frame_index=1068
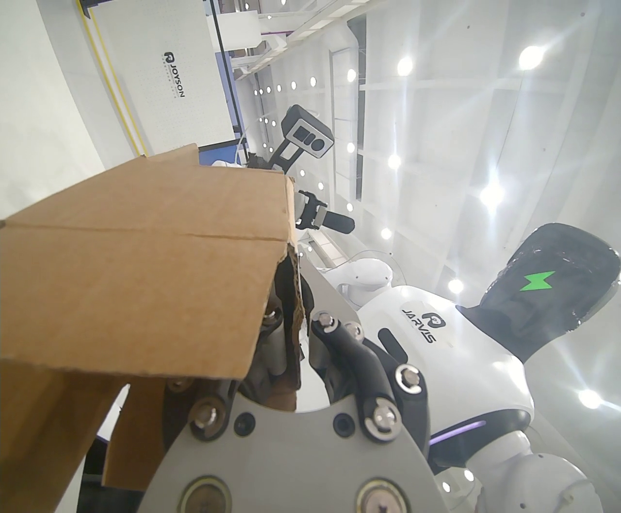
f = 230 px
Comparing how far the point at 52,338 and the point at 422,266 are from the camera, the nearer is the point at 52,338.
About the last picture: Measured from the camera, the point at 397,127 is 4.38 m away.
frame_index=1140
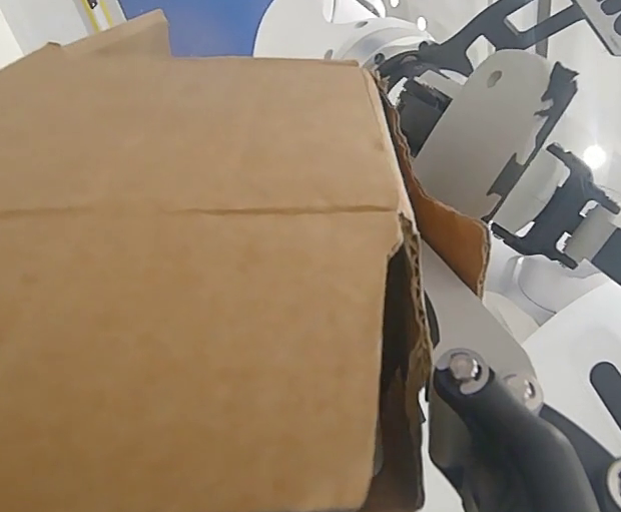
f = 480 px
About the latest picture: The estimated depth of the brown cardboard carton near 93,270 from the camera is 0.08 m.
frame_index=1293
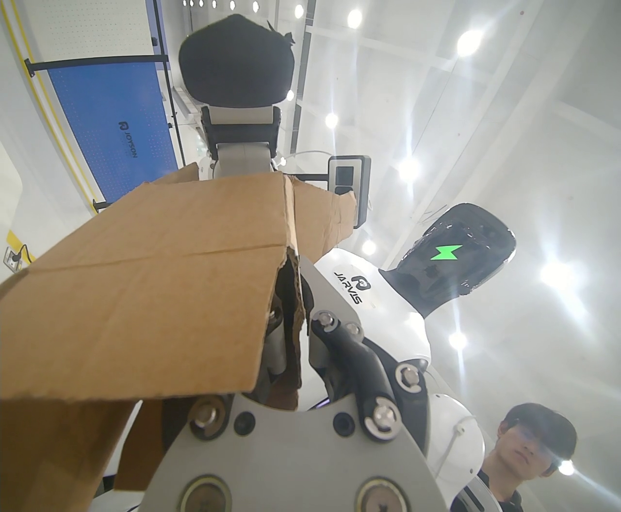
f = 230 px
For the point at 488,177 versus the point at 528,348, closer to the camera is the point at 528,348.
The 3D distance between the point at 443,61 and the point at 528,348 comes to 4.09 m.
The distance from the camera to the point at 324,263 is 0.44 m.
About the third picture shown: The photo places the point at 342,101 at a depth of 4.49 m.
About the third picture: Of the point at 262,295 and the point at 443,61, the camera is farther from the point at 443,61.
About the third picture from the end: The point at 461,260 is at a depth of 4.40 m.
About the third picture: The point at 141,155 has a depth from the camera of 2.62 m.
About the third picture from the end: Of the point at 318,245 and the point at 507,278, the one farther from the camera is the point at 318,245.
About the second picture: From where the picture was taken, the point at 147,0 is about 2.79 m away.
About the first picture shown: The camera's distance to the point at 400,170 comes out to 4.63 m.
